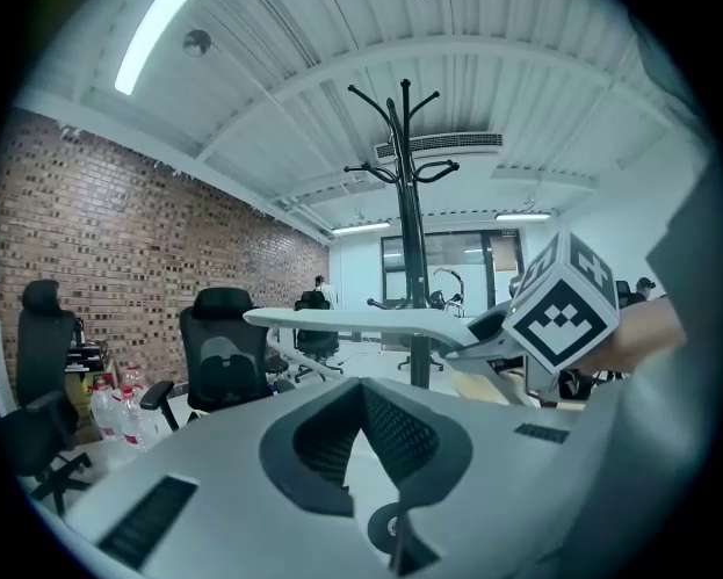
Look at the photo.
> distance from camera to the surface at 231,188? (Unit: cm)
273.9
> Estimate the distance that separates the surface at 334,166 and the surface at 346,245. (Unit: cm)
373.2
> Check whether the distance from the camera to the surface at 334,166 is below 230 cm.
No.
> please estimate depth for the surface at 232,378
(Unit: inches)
43.0
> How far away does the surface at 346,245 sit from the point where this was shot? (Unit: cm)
678.2
